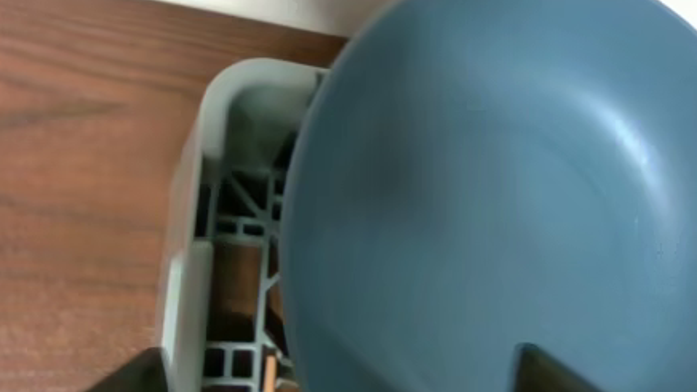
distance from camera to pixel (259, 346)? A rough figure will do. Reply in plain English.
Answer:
0.24 m from the camera.
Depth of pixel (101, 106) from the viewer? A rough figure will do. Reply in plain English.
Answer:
I'd say 0.26 m.
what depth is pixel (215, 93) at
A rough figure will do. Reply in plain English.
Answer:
Roughly 0.18 m from the viewpoint.
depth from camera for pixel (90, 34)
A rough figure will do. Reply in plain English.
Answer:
Around 0.27 m.
